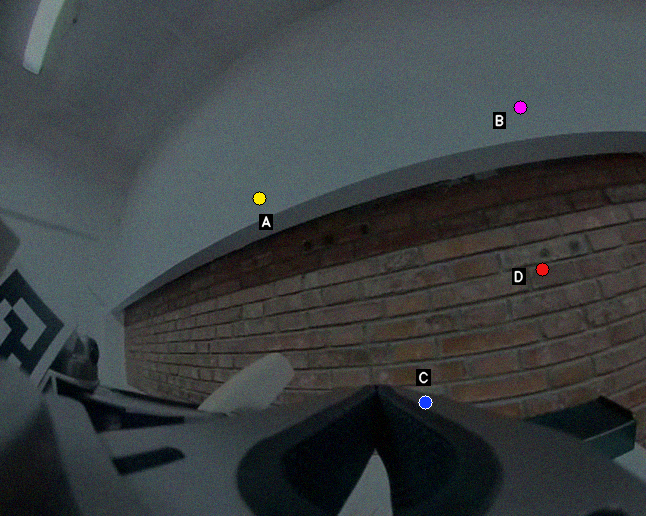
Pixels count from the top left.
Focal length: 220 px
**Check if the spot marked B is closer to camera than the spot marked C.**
No.

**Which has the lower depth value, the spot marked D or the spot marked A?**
spot marked D

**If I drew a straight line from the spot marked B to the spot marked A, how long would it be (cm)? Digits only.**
76.3

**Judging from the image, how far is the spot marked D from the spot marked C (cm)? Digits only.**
53.7

